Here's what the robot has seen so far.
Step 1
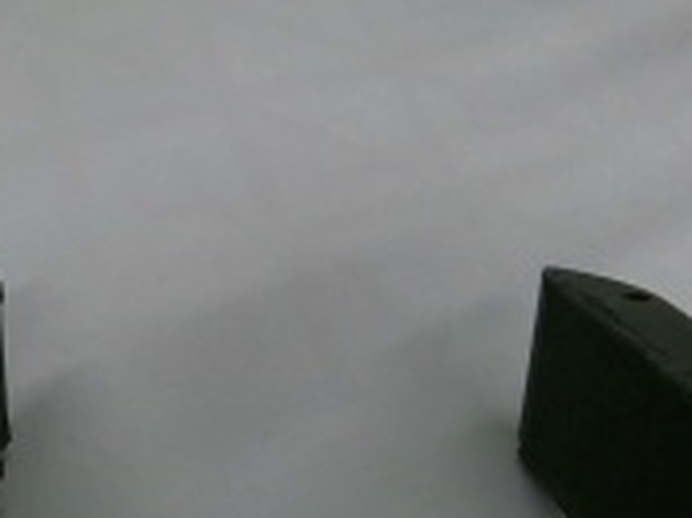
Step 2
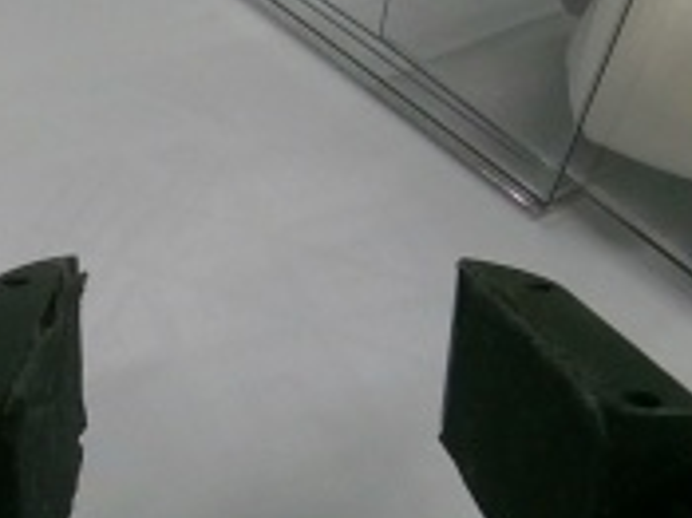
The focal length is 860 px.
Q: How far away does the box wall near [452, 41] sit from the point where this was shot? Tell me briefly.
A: Depth: 19.1 centimeters.
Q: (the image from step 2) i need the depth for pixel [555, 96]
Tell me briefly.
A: Maybe 17.7 centimeters.
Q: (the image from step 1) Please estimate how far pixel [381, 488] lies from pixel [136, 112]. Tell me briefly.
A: Around 6.8 centimeters, point to point.
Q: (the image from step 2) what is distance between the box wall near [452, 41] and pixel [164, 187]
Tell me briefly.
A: They're about 6.9 centimeters apart.
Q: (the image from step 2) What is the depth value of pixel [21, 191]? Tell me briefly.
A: 17.6 centimeters from the camera.
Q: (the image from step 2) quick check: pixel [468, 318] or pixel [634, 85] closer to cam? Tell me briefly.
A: Pixel [468, 318], by the look of it.
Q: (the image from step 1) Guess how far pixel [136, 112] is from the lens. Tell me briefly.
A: 13.2 centimeters.
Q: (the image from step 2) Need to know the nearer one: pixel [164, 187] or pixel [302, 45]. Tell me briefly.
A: It's pixel [164, 187].
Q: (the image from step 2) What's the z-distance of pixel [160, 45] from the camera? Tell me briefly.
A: Around 22.3 centimeters.
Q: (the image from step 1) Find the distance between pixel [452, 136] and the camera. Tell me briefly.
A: The depth is 13.8 centimeters.
